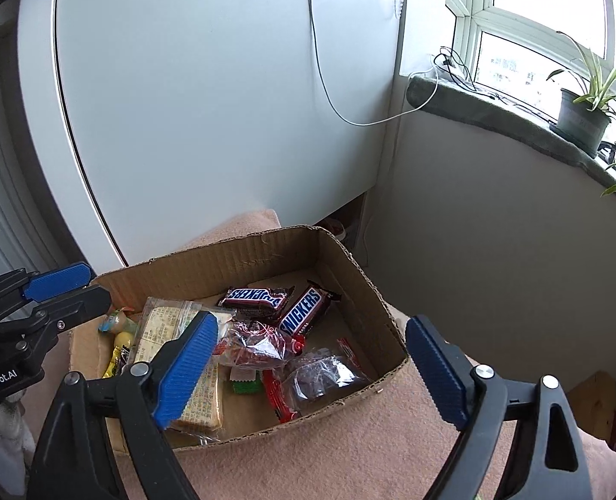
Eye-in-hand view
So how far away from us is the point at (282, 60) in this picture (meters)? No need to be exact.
0.29

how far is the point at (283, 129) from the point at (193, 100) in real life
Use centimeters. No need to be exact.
16

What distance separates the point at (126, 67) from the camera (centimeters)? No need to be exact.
16

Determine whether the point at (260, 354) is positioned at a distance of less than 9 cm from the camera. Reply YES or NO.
NO

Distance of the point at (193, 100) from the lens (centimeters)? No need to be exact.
24

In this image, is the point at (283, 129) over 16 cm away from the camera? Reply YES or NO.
YES

